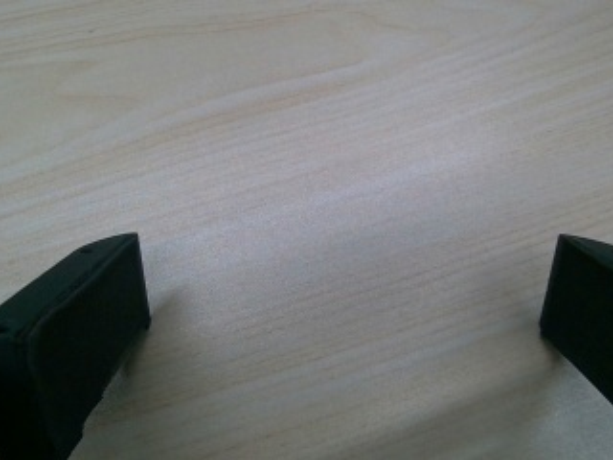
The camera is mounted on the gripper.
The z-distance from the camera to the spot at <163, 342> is 0.10 m.
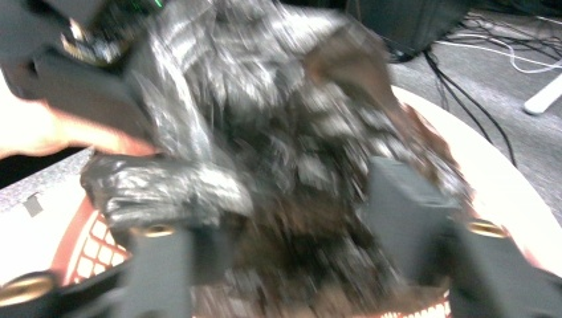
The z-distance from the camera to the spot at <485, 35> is 1.76 m.
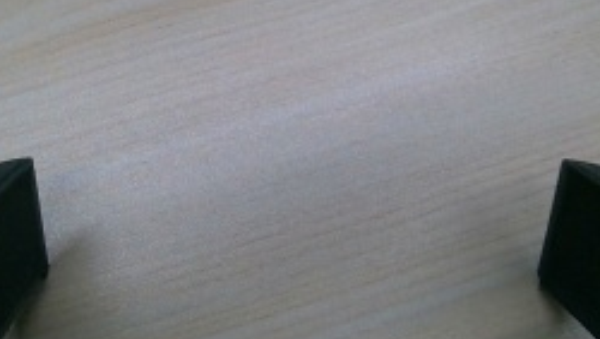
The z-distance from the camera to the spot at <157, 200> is 0.10 m.
